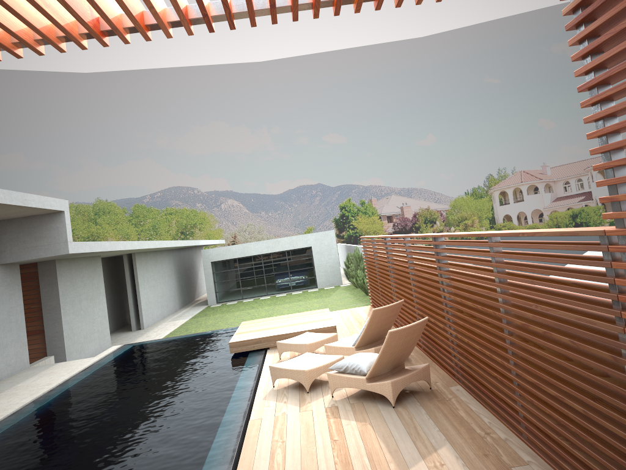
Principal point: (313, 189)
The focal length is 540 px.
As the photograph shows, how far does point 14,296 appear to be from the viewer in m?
11.9

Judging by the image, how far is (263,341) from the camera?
32.6 ft

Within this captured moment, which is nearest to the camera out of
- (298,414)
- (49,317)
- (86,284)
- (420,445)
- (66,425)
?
(420,445)

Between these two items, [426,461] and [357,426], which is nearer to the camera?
[426,461]

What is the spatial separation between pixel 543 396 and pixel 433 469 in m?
1.04

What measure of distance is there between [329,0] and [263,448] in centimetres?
425

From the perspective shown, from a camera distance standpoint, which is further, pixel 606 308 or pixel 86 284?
pixel 86 284

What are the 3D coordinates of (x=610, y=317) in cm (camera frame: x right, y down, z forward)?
(169, 73, 307)

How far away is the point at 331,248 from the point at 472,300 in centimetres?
2202

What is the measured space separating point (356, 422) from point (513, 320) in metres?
2.13

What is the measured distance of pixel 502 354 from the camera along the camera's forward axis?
464 centimetres

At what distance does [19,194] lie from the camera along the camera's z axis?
975 centimetres

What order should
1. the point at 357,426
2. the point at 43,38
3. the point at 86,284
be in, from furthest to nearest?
the point at 86,284
the point at 357,426
the point at 43,38

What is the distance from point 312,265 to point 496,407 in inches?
887

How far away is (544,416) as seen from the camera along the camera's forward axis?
3.99m

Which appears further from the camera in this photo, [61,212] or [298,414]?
[61,212]

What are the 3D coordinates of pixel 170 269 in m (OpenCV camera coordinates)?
(-7.00, 3.92, 26.48)

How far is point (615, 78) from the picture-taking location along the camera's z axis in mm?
2674

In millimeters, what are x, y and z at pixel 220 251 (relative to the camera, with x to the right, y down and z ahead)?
(-4662, 3129, 27192)

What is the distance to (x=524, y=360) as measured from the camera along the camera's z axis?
4304 millimetres

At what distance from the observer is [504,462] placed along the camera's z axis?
416 centimetres

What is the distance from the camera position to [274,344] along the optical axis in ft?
32.6

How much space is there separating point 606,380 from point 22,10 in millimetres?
3551
